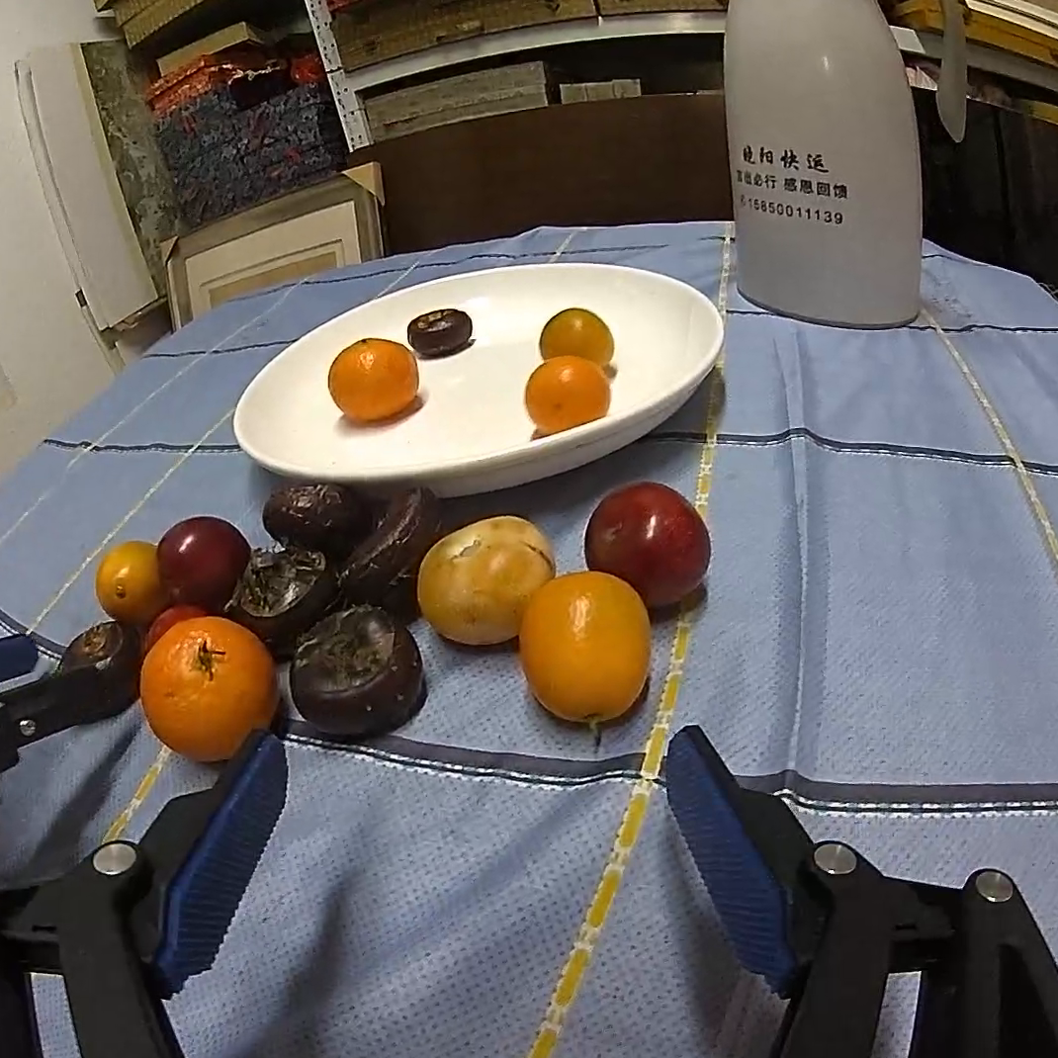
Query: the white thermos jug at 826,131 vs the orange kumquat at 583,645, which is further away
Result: white thermos jug
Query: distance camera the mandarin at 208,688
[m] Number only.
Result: 0.161
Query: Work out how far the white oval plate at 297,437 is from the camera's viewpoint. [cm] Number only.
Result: 30.6
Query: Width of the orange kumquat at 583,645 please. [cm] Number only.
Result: 3.5
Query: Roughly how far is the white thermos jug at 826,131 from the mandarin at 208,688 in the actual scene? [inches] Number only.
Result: 16.1
